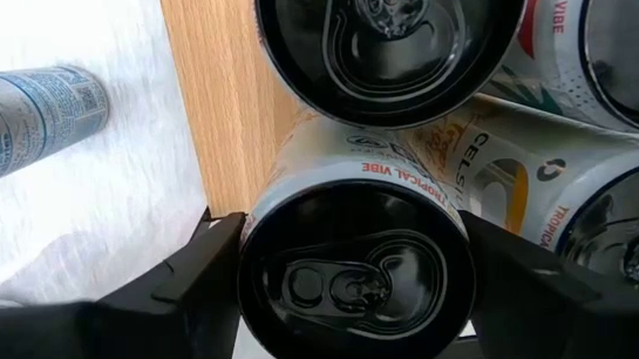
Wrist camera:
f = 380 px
From the surface at column 245, row 317 to the surface at column 407, row 336 it is 38 mm.
Of the surface at column 221, row 299 and the surface at column 364, row 317, the one in front from the camera's view is the surface at column 221, row 299.
The depth of the surface at column 542, row 22 is 88 mm.
Seen from the camera, the surface at column 568, row 33 lies at a depth of 82 mm.
The depth of the surface at column 407, row 336 is 91 mm.
